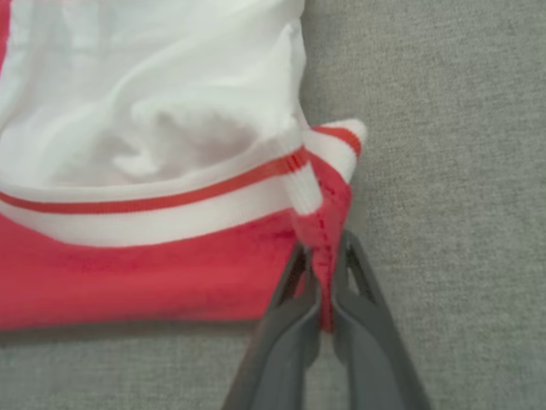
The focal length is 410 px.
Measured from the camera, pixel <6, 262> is 14.9 cm away.
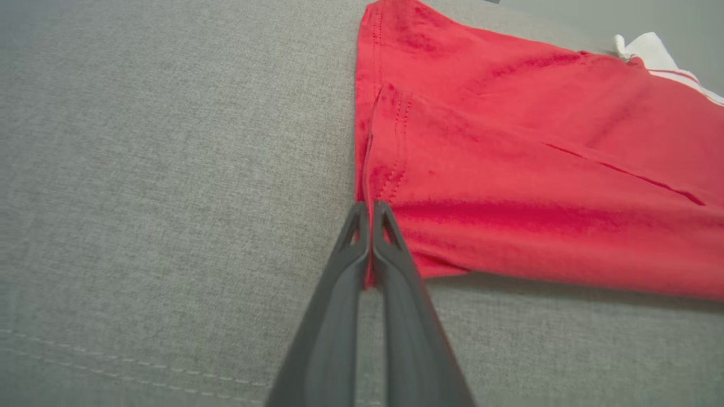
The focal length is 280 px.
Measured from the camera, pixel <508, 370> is 11.3 cm away.
